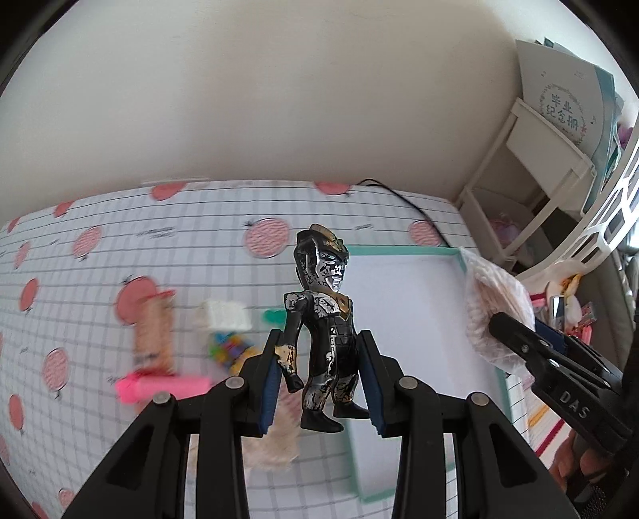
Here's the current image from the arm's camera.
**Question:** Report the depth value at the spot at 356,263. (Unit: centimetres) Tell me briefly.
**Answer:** The spot at 356,263 has a depth from the camera of 34.5 cm.

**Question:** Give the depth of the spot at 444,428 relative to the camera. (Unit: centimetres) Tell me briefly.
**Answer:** The spot at 444,428 appears at a camera distance of 6.3 cm.

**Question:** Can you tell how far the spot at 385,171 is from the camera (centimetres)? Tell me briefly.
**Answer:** Seen from the camera, the spot at 385,171 lies at a depth of 45.7 cm.

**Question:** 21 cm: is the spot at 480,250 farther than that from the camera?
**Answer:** Yes

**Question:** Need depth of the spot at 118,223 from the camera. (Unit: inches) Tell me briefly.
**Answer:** The camera is separated from the spot at 118,223 by 12.4 in.

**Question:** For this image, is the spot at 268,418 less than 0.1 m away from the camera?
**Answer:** Yes

